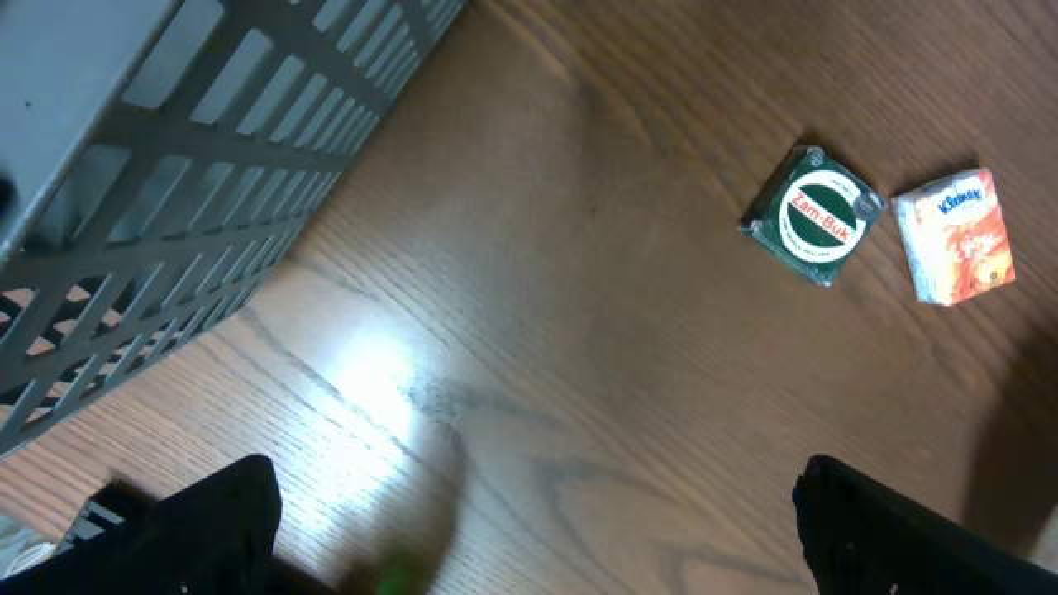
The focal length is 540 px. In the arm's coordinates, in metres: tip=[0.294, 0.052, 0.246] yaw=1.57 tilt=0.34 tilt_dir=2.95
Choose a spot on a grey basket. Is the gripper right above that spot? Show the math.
Grey basket: at (149, 233)
Going straight down, the gripper lands at: (504, 301)
Gap right in the image: about -0.104 m
Gap up in the image: about 0.043 m
Image right, in the arm's axes = (cos(yaw), sin(yaw)) = (cos(1.57), sin(1.57)) = (0.001, 1.000)
Image up, in the arm's axes = (-sin(yaw), cos(yaw)) = (-1.000, 0.001)
Move = gap right * image right + gap up * image up = -0.104 * (0.001, 1.000) + 0.043 * (-1.000, 0.001) = (-0.043, -0.104) m
Goal = tip + move = (0.294, 0.052) + (-0.043, -0.104) = (0.251, -0.052) m
Distance to move = sqrt((-0.043)^2 + (-0.104)^2) = 0.113 m
Lined up (within 0.02 m)? 0.113 >= 0.02, so no
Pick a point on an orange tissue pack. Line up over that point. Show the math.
Orange tissue pack: at (949, 214)
Going straight down, the gripper lands at: (504, 301)
Gap right in the image: about 0.267 m
Gap up in the image: about 0.059 m
Image right, in the arm's axes = (cos(yaw), sin(yaw)) = (cos(1.57), sin(1.57)) = (0.001, 1.000)
Image up, in the arm's axes = (-sin(yaw), cos(yaw)) = (-1.000, 0.001)
Move = gap right * image right + gap up * image up = 0.267 * (0.001, 1.000) + 0.059 * (-1.000, 0.001) = (-0.059, 0.267) m
Goal = tip + move = (0.294, 0.052) + (-0.059, 0.267) = (0.235, 0.319) m
Distance to move = sqrt((-0.059)^2 + 0.267^2) = 0.273 m
Lined up to begin with (within 0.02 m)? 0.273 >= 0.02, so no
